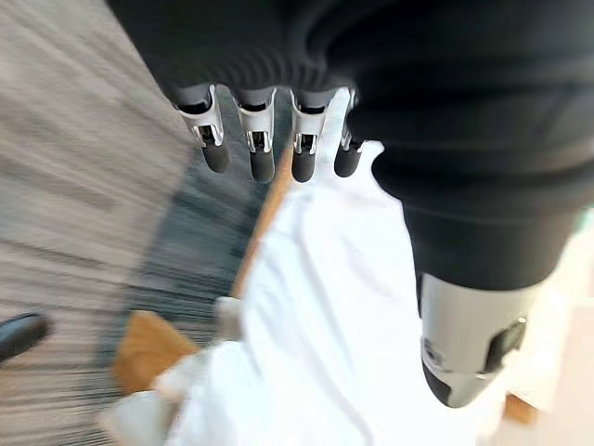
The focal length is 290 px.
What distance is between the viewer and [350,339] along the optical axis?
0.240 metres

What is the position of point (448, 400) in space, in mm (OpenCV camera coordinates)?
(52, 58, 105)

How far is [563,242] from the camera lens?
0.062m

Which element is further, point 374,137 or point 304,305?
point 304,305

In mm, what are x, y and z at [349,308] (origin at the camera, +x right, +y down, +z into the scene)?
(39, 59, 251)

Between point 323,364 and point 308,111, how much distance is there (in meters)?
0.197

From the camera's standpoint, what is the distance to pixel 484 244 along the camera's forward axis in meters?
0.061

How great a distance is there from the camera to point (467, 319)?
0.071m

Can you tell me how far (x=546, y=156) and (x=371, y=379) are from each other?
8.19 inches

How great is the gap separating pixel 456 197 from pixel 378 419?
0.682 ft

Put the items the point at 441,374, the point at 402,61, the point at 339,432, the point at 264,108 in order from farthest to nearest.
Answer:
the point at 339,432 → the point at 264,108 → the point at 441,374 → the point at 402,61

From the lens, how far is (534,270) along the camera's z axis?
0.062 meters

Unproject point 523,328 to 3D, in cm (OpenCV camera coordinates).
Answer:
(5.4, 2.2, 7.2)

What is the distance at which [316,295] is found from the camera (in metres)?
0.273

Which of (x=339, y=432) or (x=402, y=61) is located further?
(x=339, y=432)

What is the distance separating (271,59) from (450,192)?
1.96 inches

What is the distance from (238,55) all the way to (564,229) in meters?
0.081

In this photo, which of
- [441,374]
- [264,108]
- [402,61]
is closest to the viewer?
[402,61]

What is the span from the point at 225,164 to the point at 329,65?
11.1cm

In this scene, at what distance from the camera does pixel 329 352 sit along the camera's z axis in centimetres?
24.4

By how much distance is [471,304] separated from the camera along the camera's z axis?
68mm

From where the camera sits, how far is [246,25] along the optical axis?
5.9 centimetres

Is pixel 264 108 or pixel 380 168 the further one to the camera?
pixel 264 108
